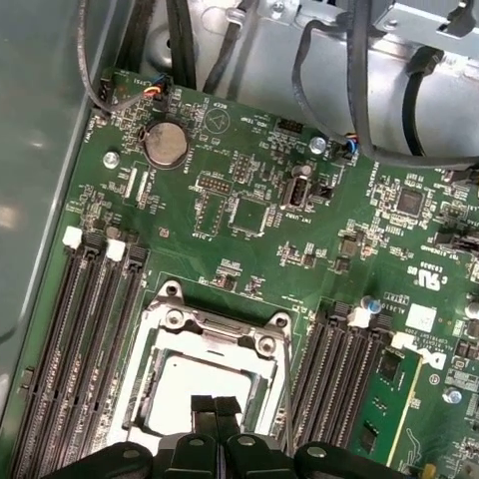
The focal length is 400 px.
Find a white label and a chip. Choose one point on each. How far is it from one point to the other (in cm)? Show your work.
White label: at (420, 318), depth ≈ 19.4 cm
Chip: at (411, 200), depth ≈ 19.2 cm
Gap across the image ≈ 5.9 cm
Depth gap = 19.4 − 19.2 = 0.2 cm
Distance = √(gap across the image² + depth gap²) = √(5.9² + 0.2²) = 5.9 cm
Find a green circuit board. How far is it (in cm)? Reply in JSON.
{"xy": [249, 254], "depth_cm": 19.3}
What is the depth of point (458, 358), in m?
0.194
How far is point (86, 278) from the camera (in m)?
0.189
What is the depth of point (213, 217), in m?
0.193
